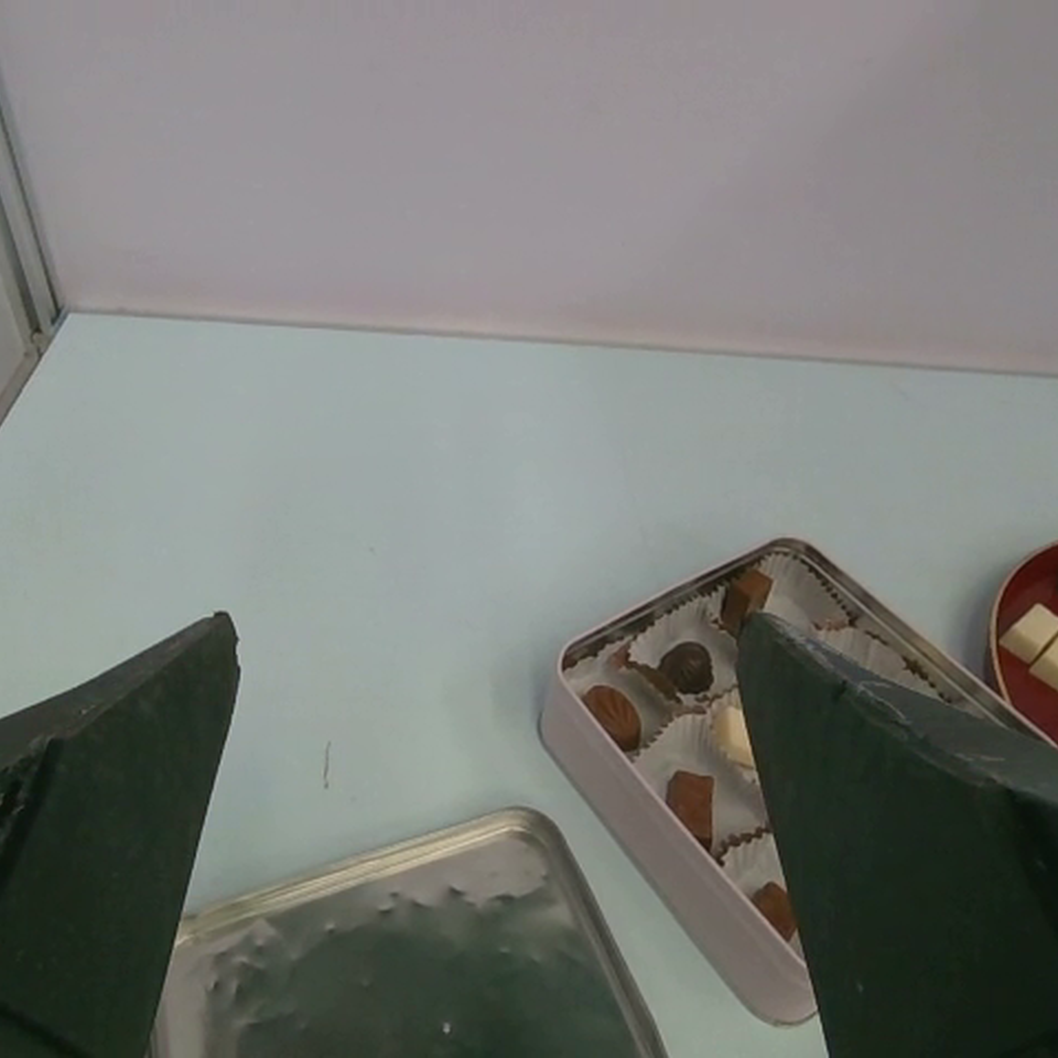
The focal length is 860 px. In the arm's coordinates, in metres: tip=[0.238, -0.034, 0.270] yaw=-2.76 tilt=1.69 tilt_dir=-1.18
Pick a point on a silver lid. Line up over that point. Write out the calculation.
Silver lid: pixel (400, 948)
Going straight down, the gripper lands: below the picture
Offset right in the picture ≈ -0.017 m
Offset up in the picture ≈ 0.044 m
Picture right, in the arm's axes = (cos(yaw), sin(yaw)) = (cos(-2.76), sin(-2.76)) = (-0.928, -0.372)
Picture up, in the arm's axes = (-sin(yaw), cos(yaw)) = (0.372, -0.928)
Move = offset right * picture right + offset up * picture up = -0.017 * (-0.928, -0.372) + 0.044 * (0.372, -0.928) = (0.032, -0.035) m
New position = tip + move = (0.238, -0.034) + (0.032, -0.035) = (0.270, -0.069) m
Distance to move = sqrt(0.032^2 + (-0.035)^2) = 0.047 m
Lined up before moving (within 0.02 m)? 0.047 >= 0.02, so no
